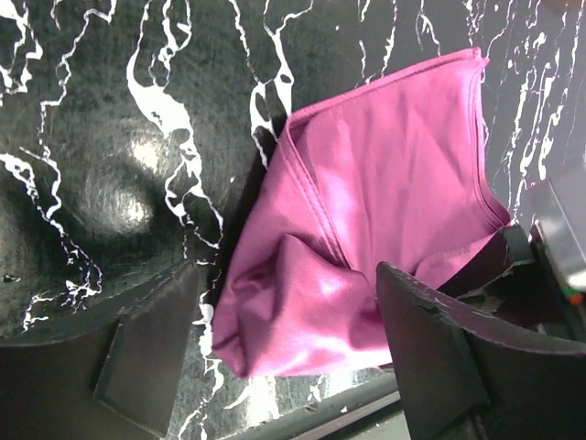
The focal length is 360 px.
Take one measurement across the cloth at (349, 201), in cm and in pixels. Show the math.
Actual size ≈ 14.7 cm
Edge pixels: (335, 97), (372, 365)
Size in pixels = sqrt((372 - 335)^2 + (365 - 97)^2) = 271 px
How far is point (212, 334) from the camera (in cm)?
17.6
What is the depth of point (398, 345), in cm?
12.2
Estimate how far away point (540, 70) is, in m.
0.33
